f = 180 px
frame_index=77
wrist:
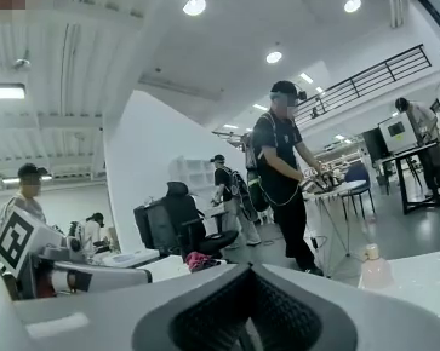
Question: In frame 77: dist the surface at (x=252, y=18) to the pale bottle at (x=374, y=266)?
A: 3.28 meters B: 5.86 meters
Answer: B

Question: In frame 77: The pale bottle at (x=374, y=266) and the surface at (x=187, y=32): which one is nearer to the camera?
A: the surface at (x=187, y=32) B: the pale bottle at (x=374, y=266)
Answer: B

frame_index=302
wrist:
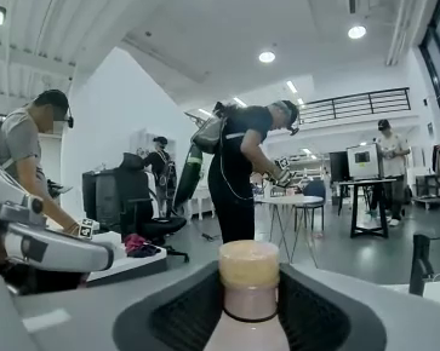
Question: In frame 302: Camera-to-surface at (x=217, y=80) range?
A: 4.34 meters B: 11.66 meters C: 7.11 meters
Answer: C

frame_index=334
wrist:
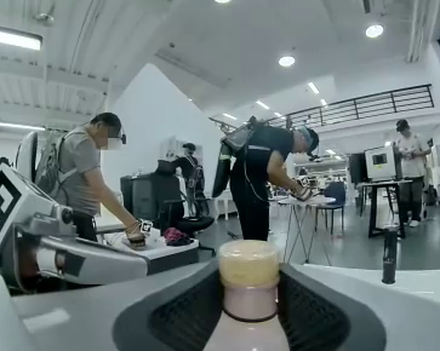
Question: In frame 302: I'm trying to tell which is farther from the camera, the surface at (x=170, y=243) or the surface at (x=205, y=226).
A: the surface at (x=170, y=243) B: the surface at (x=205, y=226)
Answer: B

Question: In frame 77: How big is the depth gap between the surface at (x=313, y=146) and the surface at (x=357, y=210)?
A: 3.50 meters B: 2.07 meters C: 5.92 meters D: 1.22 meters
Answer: A

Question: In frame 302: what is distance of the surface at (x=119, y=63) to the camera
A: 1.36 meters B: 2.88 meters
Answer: B

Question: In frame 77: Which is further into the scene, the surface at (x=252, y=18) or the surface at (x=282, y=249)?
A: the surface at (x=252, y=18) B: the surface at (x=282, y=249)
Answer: A

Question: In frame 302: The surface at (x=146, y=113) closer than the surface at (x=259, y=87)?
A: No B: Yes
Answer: B

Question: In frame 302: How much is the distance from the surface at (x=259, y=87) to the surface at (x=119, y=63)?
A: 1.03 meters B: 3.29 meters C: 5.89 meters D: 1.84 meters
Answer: C

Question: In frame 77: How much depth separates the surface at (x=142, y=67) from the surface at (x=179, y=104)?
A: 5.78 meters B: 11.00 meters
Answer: A

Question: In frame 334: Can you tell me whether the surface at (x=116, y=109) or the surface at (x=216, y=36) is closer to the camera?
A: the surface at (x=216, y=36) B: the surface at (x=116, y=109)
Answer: B

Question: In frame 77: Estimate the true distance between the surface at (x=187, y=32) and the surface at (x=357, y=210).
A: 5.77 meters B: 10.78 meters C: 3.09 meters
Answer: A

